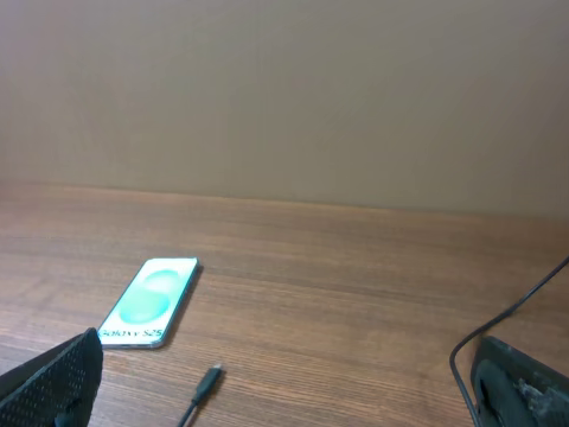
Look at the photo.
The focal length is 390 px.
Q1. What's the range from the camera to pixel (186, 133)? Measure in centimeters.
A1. Around 64.8 cm.

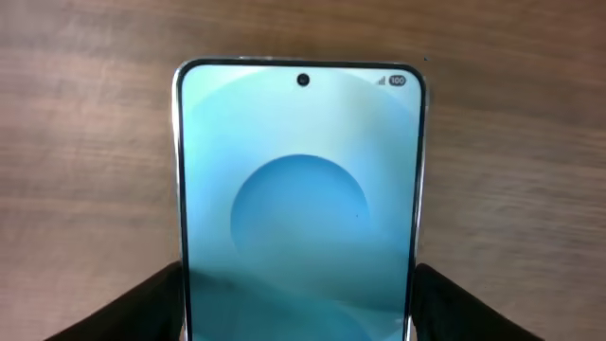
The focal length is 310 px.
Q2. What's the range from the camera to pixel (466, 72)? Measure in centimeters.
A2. Around 9.5 cm.

